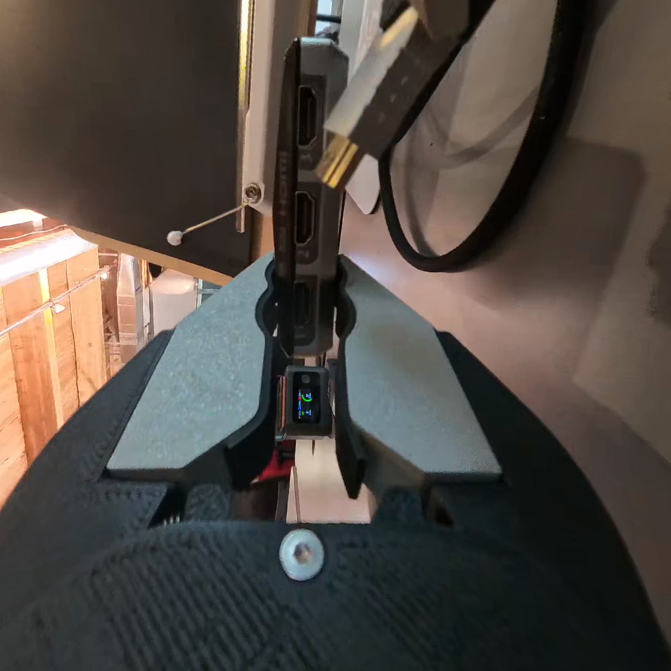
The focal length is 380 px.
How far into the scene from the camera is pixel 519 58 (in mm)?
127

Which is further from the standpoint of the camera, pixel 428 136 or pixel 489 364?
pixel 428 136

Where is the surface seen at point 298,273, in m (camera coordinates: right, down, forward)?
(-0.012, -0.020, 0.112)

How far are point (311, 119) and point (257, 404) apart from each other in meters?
0.07

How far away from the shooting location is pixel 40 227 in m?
3.45

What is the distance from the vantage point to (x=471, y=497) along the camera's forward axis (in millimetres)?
66

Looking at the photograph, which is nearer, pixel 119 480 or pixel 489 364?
pixel 119 480

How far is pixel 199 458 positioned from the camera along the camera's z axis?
66 millimetres

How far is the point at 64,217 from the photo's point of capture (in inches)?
11.83

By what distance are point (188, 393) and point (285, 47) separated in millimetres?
184

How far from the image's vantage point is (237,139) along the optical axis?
0.21 m

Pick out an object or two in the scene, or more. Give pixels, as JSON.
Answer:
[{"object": "slim dark-grey metal HDMI switch", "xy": [310, 184]}]

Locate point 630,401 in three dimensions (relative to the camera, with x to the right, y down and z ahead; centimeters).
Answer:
(6.6, 1.4, 9.4)

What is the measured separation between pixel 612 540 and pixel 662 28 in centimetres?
10.5

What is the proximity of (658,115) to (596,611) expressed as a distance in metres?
0.10

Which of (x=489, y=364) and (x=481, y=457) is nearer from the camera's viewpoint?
(x=481, y=457)

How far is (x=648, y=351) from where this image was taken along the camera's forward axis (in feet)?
0.29

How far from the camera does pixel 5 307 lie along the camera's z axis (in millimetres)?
3575
